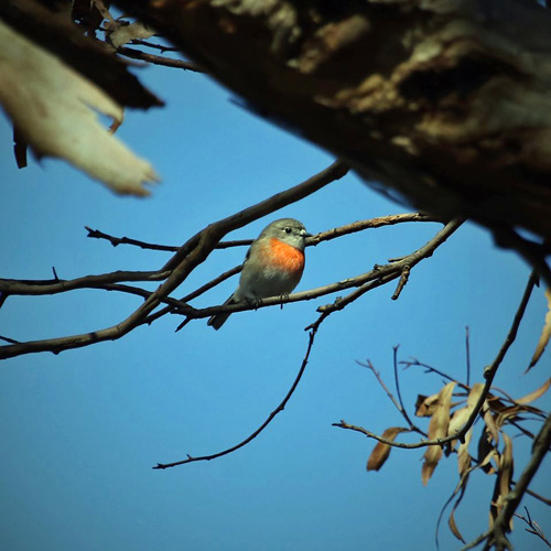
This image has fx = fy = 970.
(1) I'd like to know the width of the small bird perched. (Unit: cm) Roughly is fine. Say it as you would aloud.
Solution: five centimetres
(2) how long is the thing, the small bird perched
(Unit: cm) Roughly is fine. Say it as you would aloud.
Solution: eleven centimetres
